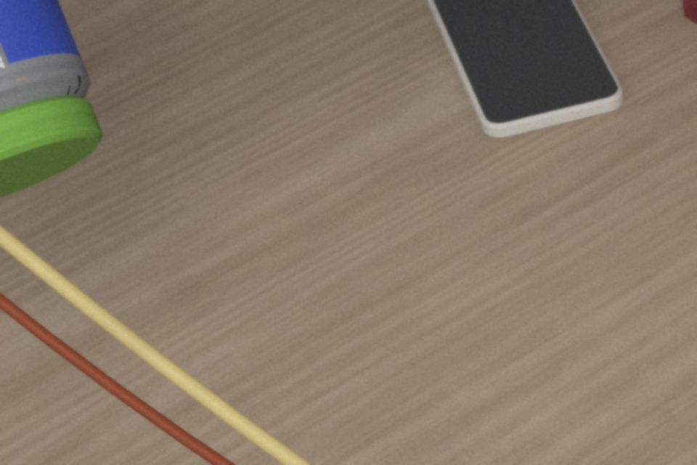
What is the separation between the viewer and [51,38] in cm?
79.5

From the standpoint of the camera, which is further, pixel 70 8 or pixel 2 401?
pixel 70 8

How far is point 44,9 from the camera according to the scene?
2.618 feet

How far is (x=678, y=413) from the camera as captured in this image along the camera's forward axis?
0.970 metres

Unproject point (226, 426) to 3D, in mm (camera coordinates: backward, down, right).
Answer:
(-1008, 80, -51)

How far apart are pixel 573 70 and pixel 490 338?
7.52 inches

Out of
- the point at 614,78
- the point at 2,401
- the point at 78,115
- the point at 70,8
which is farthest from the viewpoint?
the point at 70,8

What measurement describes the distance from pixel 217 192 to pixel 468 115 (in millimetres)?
126

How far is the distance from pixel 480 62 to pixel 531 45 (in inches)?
1.07

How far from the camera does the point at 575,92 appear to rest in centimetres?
115.0

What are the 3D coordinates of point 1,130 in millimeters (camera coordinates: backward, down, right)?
(-778, -33, -111)

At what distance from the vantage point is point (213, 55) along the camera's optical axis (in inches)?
49.02

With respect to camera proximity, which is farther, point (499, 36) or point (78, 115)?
point (499, 36)

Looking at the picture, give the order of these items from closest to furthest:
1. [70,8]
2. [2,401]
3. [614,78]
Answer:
[2,401] → [614,78] → [70,8]

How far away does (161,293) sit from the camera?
108.9 centimetres

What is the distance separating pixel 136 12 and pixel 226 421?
0.681 m

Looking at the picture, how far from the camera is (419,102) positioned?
1.179 m

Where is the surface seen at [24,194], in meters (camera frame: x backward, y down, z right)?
(-1.171, -0.018, -0.156)

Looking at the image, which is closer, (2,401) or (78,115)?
(78,115)

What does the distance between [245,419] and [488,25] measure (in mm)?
601

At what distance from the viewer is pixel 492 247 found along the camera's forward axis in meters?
1.077

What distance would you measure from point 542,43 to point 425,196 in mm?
120

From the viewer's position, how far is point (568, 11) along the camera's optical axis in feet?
3.963
